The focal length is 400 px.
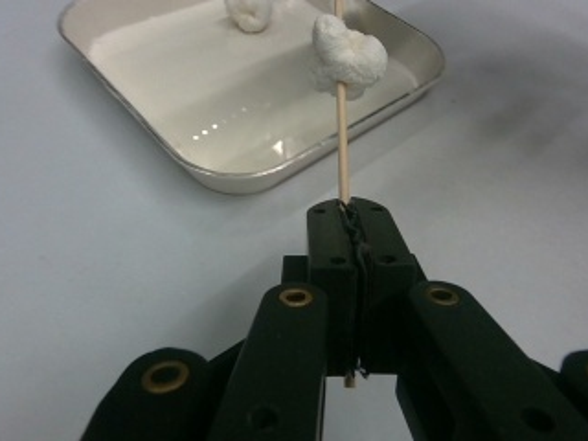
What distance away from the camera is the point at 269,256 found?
0.148 meters

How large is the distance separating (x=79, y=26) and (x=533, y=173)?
23.3cm

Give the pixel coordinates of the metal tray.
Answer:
(138, 109)

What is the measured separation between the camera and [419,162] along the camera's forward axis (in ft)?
0.596

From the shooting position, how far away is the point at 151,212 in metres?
0.156

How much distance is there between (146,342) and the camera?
5.00 inches

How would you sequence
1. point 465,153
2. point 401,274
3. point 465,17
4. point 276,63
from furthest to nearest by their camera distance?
point 465,17 → point 276,63 → point 465,153 → point 401,274

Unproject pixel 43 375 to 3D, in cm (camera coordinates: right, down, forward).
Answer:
(-7.4, 4.6, 12.0)

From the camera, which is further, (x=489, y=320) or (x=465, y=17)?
(x=465, y=17)

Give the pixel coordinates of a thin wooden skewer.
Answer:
(340, 138)

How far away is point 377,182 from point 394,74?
0.259 feet

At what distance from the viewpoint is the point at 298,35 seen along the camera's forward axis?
231mm

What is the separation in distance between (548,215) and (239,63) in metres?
0.167

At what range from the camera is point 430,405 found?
0.209 feet

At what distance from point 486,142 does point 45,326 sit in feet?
0.654

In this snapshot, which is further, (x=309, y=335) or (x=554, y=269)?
(x=554, y=269)

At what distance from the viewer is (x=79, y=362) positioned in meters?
0.122

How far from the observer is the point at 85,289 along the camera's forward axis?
0.136 meters

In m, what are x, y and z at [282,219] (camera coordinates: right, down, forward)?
(-0.005, 0.000, 0.158)
